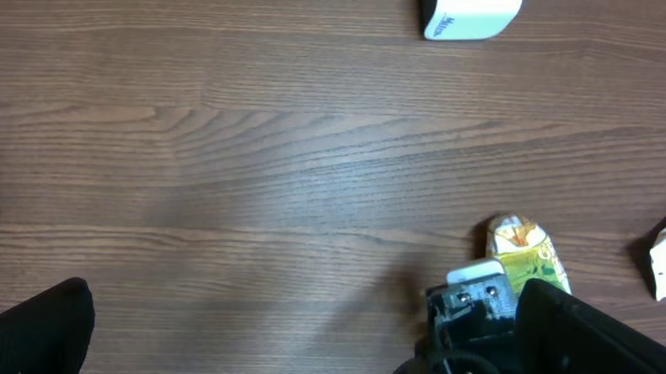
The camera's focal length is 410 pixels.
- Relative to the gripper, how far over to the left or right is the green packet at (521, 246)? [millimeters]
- right: 216 millimeters
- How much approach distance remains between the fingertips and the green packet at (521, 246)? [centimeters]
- roughly 24.1 centimeters
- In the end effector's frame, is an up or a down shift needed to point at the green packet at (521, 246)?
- down
